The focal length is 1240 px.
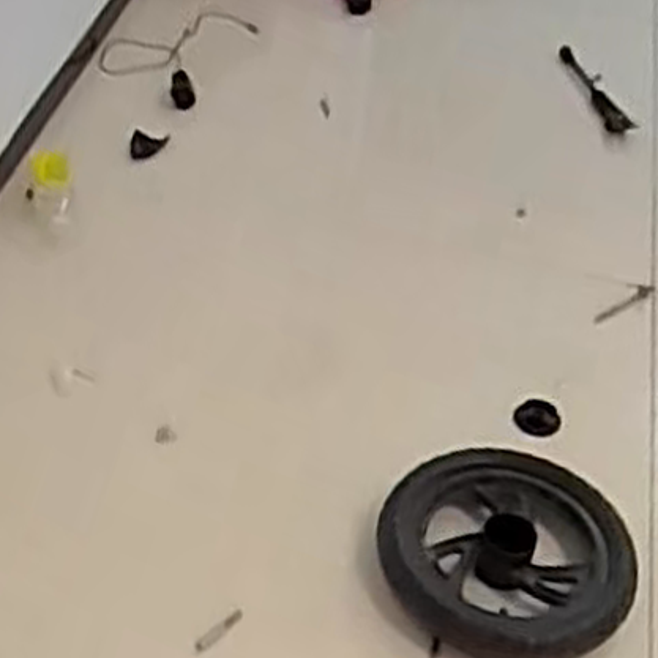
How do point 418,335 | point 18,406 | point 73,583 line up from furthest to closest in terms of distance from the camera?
point 418,335 → point 18,406 → point 73,583

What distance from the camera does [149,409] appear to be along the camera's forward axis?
56.37 inches

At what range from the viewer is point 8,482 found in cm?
137.6

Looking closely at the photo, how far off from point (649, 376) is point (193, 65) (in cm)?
90.9

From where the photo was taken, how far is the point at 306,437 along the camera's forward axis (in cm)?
145.0

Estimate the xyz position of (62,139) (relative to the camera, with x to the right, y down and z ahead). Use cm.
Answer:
(-42.2, -29.9, 194.8)

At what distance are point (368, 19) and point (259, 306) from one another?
75.9 cm

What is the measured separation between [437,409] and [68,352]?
17.90 inches

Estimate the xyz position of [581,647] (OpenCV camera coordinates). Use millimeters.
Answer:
(250, 316, 1232)

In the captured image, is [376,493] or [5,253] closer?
[376,493]

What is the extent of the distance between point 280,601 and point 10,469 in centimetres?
35.6

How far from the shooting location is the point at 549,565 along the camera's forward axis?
1302mm

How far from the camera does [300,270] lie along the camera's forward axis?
177.0 centimetres

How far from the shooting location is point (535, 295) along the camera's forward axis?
177.1 centimetres

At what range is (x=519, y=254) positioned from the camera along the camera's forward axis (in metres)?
1.819

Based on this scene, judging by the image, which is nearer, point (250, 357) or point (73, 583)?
point (73, 583)

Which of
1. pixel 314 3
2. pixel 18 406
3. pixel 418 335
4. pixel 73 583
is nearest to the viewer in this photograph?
pixel 73 583

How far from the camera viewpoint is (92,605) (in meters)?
1.264

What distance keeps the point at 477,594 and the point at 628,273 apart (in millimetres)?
601

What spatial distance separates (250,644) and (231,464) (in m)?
0.229

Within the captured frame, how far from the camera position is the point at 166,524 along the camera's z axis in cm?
133.3

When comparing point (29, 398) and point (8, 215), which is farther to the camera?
point (8, 215)

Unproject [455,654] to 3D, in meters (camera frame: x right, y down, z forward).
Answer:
(0.125, 0.324, 1.230)
